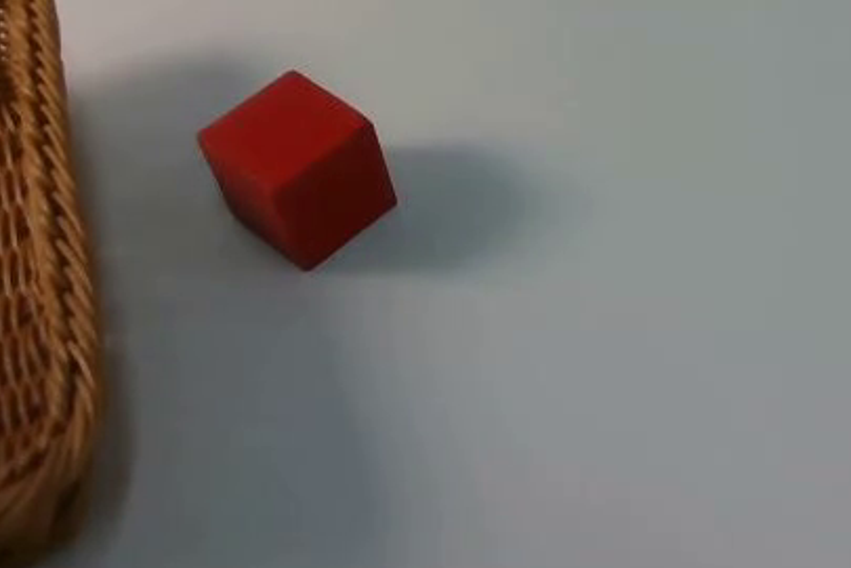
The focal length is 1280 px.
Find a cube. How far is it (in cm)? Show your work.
Location: (299, 167)
Endpoints: (250, 96), (352, 239)
Size in pixels = √((352 − 250)² + (239 − 96)²) = 176 px
Physical size ≈ 7.0 cm
Distance from the camera = focal length × physical size ÷ size in pixels = 1280 × 7.0 ÷ 176 = 50.9 cm
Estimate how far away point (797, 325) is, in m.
0.481
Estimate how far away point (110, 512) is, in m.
0.453
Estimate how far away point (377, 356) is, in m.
0.487
